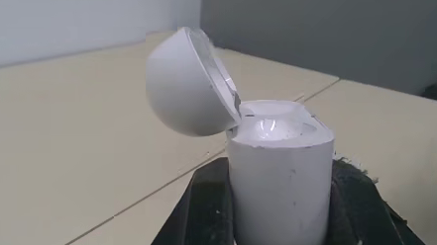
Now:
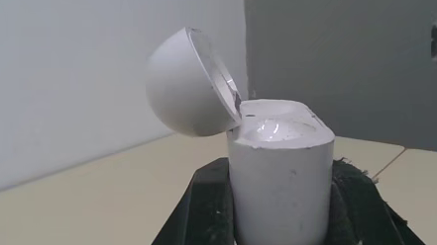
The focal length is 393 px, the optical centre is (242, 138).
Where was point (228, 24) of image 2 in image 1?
out of view
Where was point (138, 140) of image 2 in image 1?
[84, 48]
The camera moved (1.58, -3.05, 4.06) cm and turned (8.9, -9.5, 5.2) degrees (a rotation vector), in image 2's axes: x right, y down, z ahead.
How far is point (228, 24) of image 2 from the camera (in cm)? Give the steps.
Match in image 1: out of view, so can't triangulate
Depth by eye ≈ 79.7 cm
